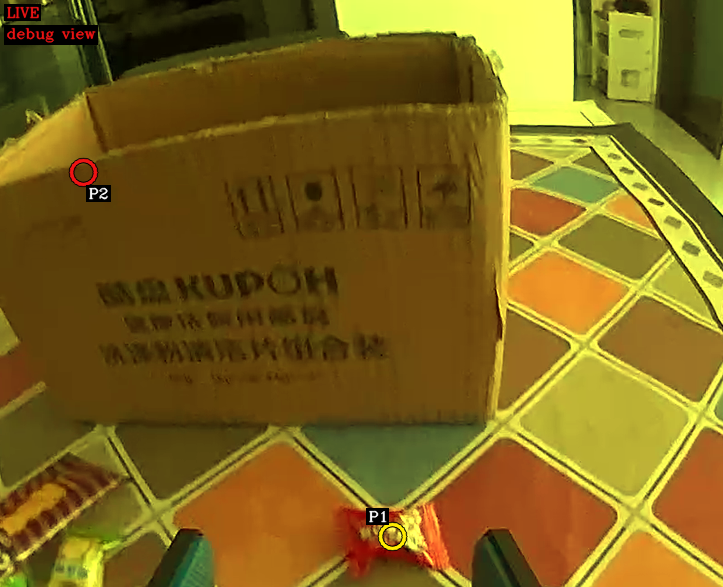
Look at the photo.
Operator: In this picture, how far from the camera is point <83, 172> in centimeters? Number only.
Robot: 18.1
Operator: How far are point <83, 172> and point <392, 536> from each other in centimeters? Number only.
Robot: 17.5
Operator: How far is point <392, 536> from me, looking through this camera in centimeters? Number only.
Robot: 19.0
